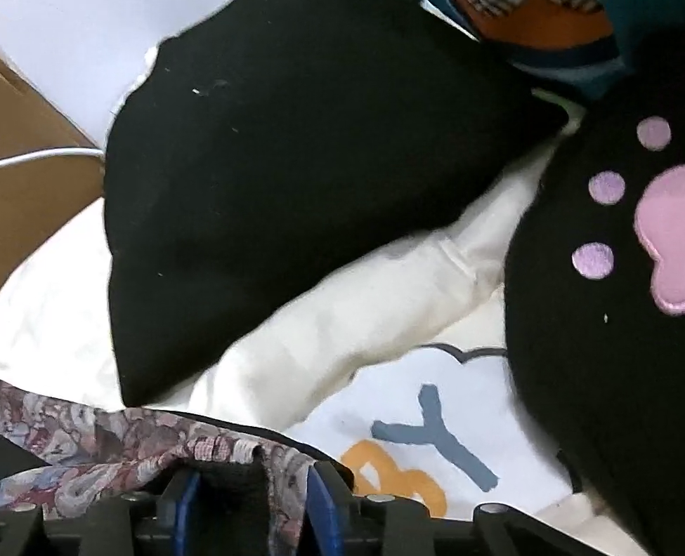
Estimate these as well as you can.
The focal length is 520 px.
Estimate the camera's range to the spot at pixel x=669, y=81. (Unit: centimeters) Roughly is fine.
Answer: Estimated at 16 centimeters.
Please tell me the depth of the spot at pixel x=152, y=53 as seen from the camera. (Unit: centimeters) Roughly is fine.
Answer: Looks like 43 centimeters.
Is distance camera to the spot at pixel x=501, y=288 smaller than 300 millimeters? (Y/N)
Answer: Y
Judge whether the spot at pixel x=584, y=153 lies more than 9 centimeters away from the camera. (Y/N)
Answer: Y
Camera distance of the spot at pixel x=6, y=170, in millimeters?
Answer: About 451 millimeters.
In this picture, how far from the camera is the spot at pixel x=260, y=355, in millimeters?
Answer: 248 millimeters or so.
